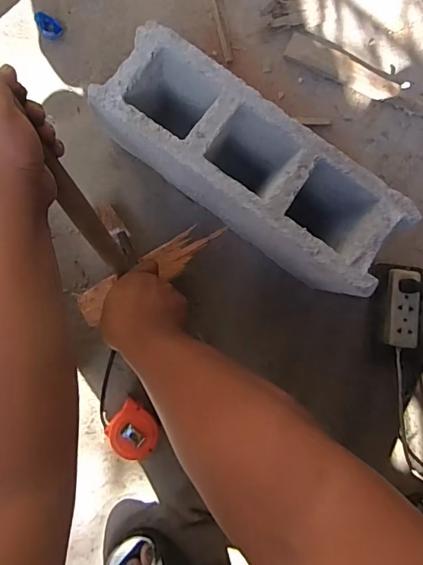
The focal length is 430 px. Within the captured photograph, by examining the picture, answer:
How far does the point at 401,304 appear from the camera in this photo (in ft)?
2.151

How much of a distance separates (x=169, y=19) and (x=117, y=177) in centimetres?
27.3

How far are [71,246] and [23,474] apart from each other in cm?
41.3

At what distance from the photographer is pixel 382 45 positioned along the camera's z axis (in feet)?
2.188

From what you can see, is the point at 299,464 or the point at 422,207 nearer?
the point at 299,464

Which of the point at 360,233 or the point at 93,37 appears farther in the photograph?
the point at 93,37

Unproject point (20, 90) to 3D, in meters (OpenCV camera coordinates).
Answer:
(-0.180, -0.182, 0.376)

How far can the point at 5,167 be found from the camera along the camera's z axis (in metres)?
0.348

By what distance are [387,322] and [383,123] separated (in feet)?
1.030

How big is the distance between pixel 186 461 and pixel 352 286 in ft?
0.869

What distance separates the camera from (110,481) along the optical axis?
65.9 centimetres

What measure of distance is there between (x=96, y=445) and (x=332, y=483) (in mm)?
501

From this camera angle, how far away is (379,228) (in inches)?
18.85

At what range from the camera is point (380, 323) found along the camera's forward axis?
668mm

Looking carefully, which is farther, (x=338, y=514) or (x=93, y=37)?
(x=93, y=37)

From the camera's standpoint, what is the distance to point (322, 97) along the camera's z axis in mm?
660

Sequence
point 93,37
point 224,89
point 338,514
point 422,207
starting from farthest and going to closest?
1. point 422,207
2. point 93,37
3. point 224,89
4. point 338,514

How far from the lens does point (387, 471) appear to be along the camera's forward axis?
69.1cm

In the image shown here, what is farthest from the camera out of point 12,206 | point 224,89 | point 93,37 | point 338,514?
point 93,37

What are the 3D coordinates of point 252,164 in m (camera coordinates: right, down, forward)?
(0.060, -0.176, 0.609)

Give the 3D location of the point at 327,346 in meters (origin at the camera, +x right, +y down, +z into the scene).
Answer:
(0.178, 0.092, 0.688)

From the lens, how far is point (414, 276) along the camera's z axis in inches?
25.96

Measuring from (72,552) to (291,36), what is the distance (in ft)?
2.732
